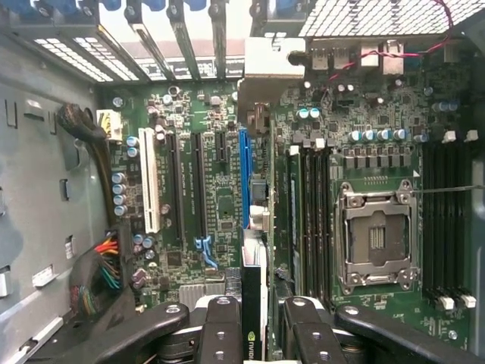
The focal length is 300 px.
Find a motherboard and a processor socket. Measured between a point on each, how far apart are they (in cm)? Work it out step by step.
Motherboard: at (364, 157), depth ≈ 25.9 cm
Processor socket: at (376, 246), depth ≈ 26.9 cm
Gap across the image ≈ 8.1 cm
Depth gap = 26.9 - 25.9 = 1.0 cm
Total distance = sqrt(gap across the image^2 + depth gap^2) = sqrt(8.1^2 + 1.0^2) = 8.2 cm
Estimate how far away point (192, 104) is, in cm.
25.4
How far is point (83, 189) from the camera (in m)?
0.221
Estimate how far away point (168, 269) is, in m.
0.262
